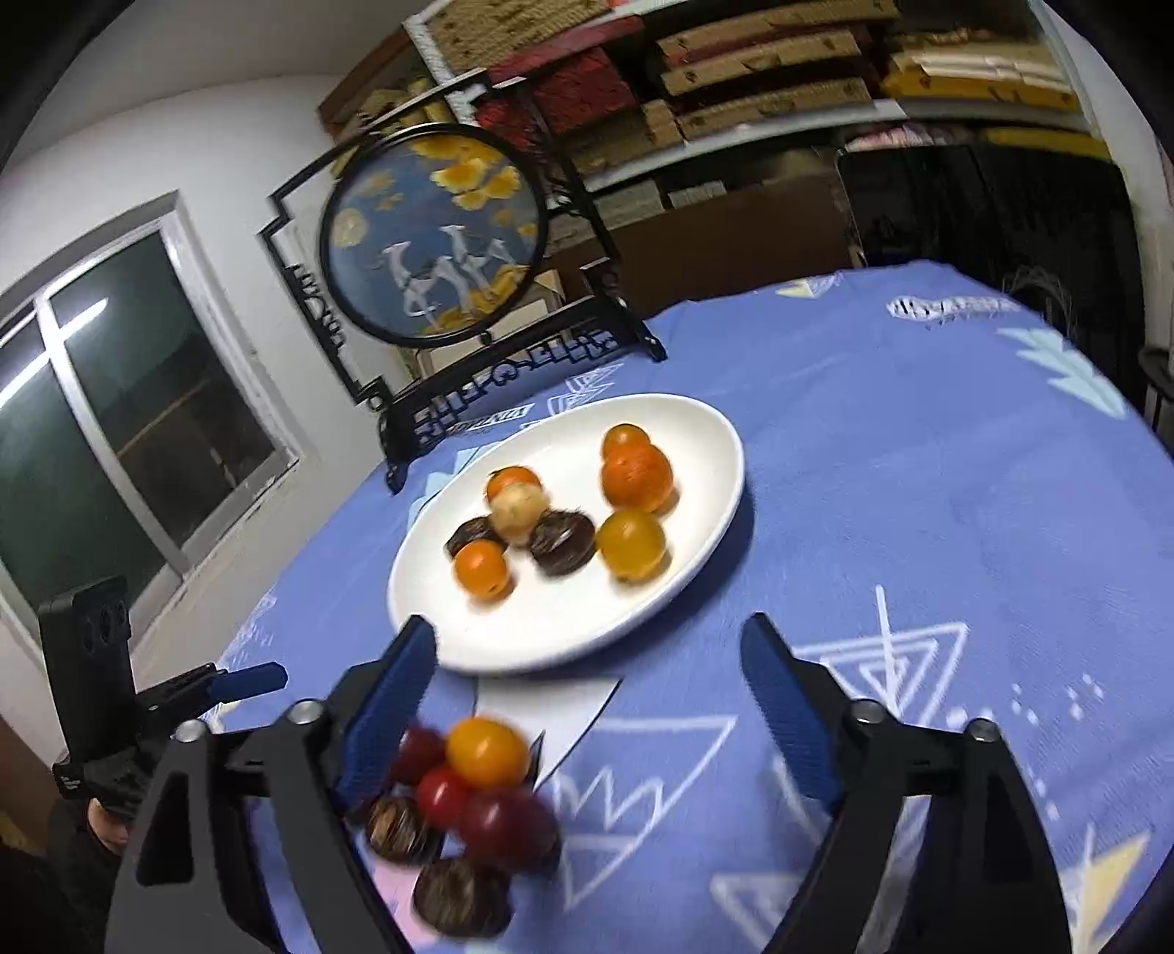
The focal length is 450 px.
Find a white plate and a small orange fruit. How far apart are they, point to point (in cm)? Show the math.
White plate: at (552, 621), depth ≈ 24.8 cm
Small orange fruit: at (478, 568), depth ≈ 27.1 cm
Difference across the image ≈ 5.4 cm
Depth difference = 27.1 - 24.8 = 2.3 cm
Straight-line distance = √(difference across the image² + depth difference²) = √(5.4² + 2.3²) = 5.9 cm
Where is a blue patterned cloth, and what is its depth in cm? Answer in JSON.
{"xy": [955, 498], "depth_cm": 18.6}
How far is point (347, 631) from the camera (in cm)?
33.7
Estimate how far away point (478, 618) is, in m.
0.27
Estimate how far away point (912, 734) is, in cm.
6.3
